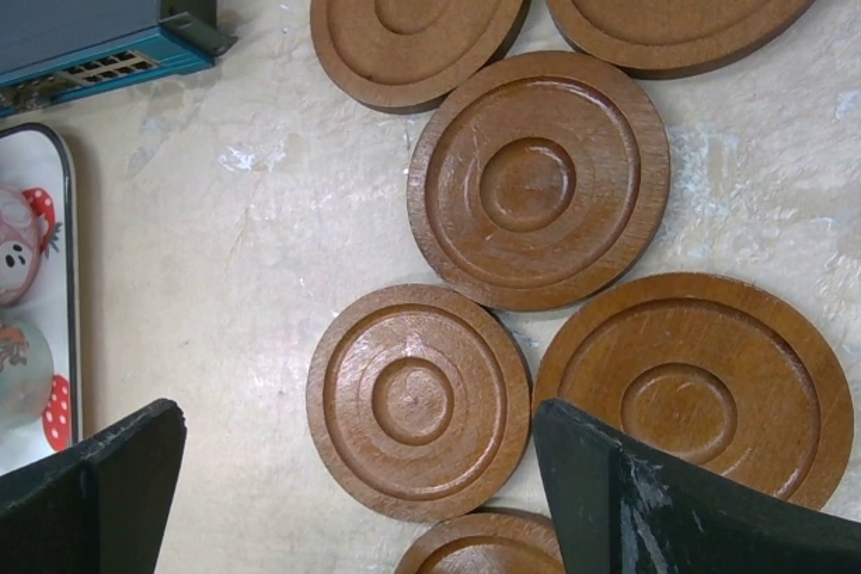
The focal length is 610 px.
### Guess how far the coaster at x=540, y=162 is from the lens. [inches] Digits only.
10.2

### Planning a pinch grasp on the coaster at x=540, y=162: how wide is it in inches? Digits only.
4.3

